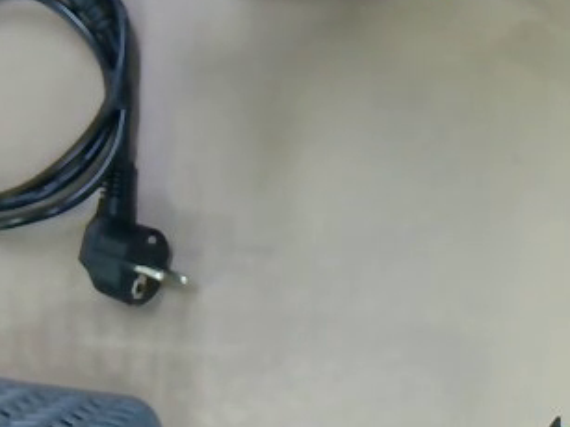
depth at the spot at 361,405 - 31.8 centimeters
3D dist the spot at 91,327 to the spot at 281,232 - 11.1 centimeters
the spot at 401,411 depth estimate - 31.5 centimeters
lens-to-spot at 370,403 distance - 31.7 centimeters
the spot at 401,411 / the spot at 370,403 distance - 1.6 centimeters
